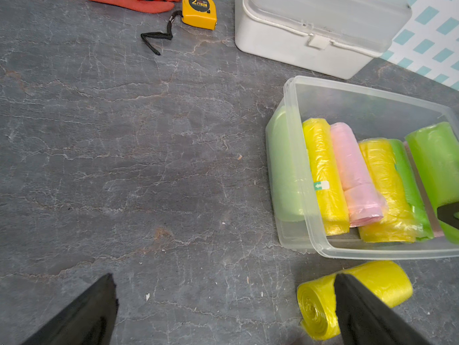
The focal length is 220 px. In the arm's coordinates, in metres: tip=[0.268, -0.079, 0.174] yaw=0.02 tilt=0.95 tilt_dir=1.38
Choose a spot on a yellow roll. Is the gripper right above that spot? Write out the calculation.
Yellow roll: pixel (331, 200)
Where the gripper would land: (180, 282)
Error right in the image ≈ 0.172 m
Error up in the image ≈ 0.084 m
Image right, in the arm's axes = (cos(yaw), sin(yaw)) = (cos(0.02), sin(0.02)) = (1.000, 0.020)
Image up, in the arm's axes = (-sin(yaw), cos(yaw)) = (-0.020, 1.000)
Move = error right × image right + error up × image up = 0.172 × (1.000, 0.020) + 0.084 × (-0.020, 1.000) = (0.170, 0.087) m
Target = tip + move = (0.268, -0.079) + (0.170, 0.087) = (0.438, 0.008) m
Length of the move = √(0.170² + 0.087²) = 0.191 m
Lined up (within 0.02 m)? 0.191 ≥ 0.02, so no
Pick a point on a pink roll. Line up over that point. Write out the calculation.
Pink roll: pixel (364, 200)
Where the gripper would land: (180, 282)
Error right in the image ≈ 0.213 m
Error up in the image ≈ 0.084 m
Image right, in the arm's axes = (cos(yaw), sin(yaw)) = (cos(0.02), sin(0.02)) = (1.000, 0.020)
Image up, in the arm's axes = (-sin(yaw), cos(yaw)) = (-0.020, 1.000)
Move = error right × image right + error up × image up = 0.213 × (1.000, 0.020) + 0.084 × (-0.020, 1.000) = (0.211, 0.088) m
Target = tip + move = (0.268, -0.079) + (0.211, 0.088) = (0.479, 0.009) m
Length of the move = √(0.211² + 0.088²) = 0.229 m
Lined up already (within 0.02 m)? 0.229 ≥ 0.02, so no
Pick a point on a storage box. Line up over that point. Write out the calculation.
Storage box: pixel (379, 114)
Where the gripper would land: (180, 282)
Error right in the image ≈ 0.278 m
Error up in the image ≈ 0.211 m
Image right, in the arm's axes = (cos(yaw), sin(yaw)) = (cos(0.02), sin(0.02)) = (1.000, 0.020)
Image up, in the arm's axes = (-sin(yaw), cos(yaw)) = (-0.020, 1.000)
Move = error right × image right + error up × image up = 0.278 × (1.000, 0.020) + 0.211 × (-0.020, 1.000) = (0.274, 0.217) m
Target = tip + move = (0.268, -0.079) + (0.274, 0.217) = (0.542, 0.138) m
Length of the move = √(0.274² + 0.217²) = 0.350 m
Lined up already (within 0.02 m)? 0.350 ≥ 0.02, so no
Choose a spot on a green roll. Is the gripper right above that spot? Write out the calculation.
Green roll: pixel (404, 168)
Where the gripper would land: (180, 282)
Error right in the image ≈ 0.301 m
Error up in the image ≈ 0.134 m
Image right, in the arm's axes = (cos(yaw), sin(yaw)) = (cos(0.02), sin(0.02)) = (1.000, 0.020)
Image up, in the arm's axes = (-sin(yaw), cos(yaw)) = (-0.020, 1.000)
Move = error right × image right + error up × image up = 0.301 × (1.000, 0.020) + 0.134 × (-0.020, 1.000) = (0.298, 0.140) m
Target = tip + move = (0.268, -0.079) + (0.298, 0.140) = (0.566, 0.061) m
Length of the move = √(0.298² + 0.140²) = 0.329 m
Lined up (within 0.02 m)? 0.329 ≥ 0.02, so no
